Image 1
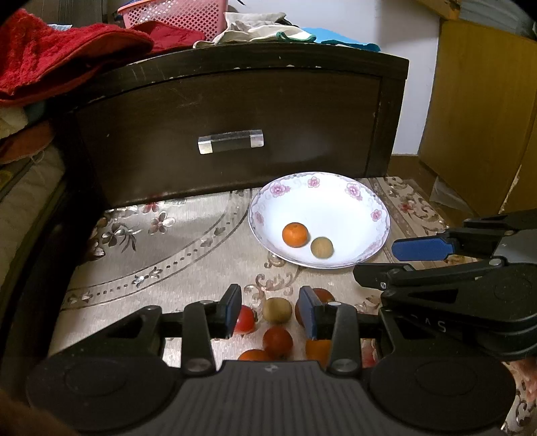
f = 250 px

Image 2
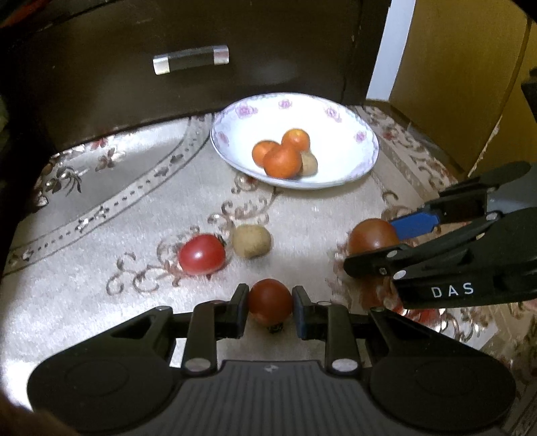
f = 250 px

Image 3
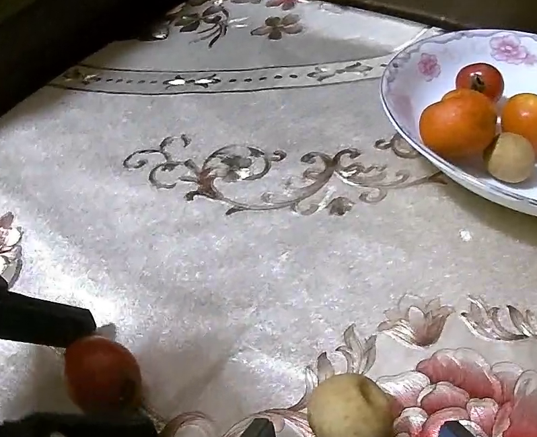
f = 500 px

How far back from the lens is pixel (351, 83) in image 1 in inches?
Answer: 11.6 inches.
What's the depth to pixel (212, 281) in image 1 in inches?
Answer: 10.9 inches.
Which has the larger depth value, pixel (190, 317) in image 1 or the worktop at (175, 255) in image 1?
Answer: The worktop at (175, 255) in image 1.
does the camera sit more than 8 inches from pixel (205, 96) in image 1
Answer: Yep.
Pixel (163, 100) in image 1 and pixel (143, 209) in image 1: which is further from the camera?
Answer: Pixel (143, 209) in image 1.
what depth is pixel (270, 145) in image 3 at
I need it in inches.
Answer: 10.9 inches.
